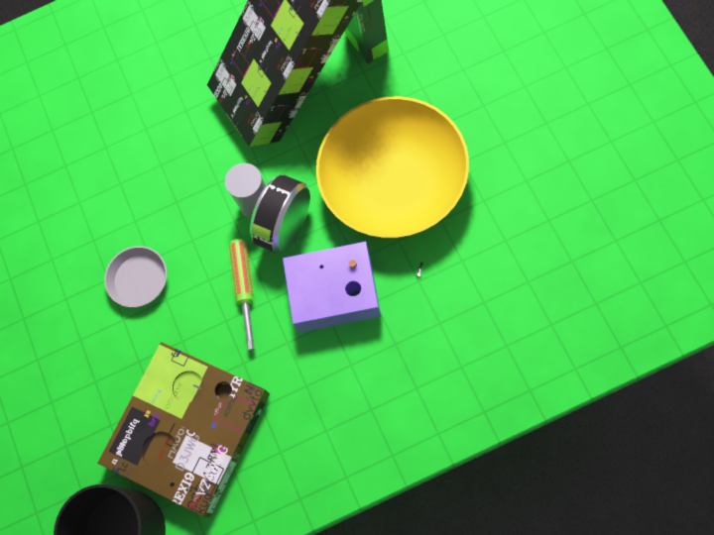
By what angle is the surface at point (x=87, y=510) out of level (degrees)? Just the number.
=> 89
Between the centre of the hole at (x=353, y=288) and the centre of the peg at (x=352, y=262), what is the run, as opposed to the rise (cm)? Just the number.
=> 3
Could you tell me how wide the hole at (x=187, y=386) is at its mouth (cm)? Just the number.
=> 3
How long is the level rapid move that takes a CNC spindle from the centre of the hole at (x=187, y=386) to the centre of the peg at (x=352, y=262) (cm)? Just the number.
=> 22
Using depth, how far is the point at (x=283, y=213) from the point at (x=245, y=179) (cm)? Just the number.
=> 6
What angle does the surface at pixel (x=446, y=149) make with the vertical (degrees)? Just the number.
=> 42
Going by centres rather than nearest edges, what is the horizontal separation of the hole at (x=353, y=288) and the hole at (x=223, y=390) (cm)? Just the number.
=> 18
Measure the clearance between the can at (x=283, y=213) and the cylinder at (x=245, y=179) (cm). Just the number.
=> 1
